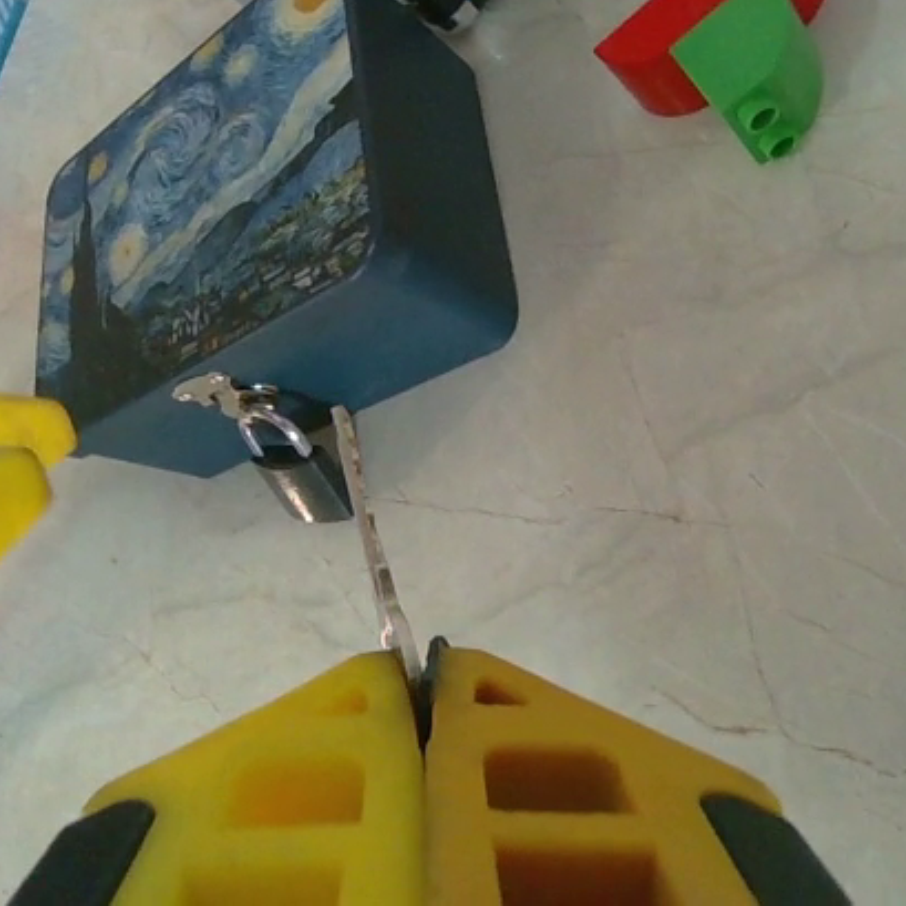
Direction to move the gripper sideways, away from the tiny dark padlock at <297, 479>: right.
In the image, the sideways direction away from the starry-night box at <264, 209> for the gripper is right.
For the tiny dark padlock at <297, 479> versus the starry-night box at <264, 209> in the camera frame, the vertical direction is down.
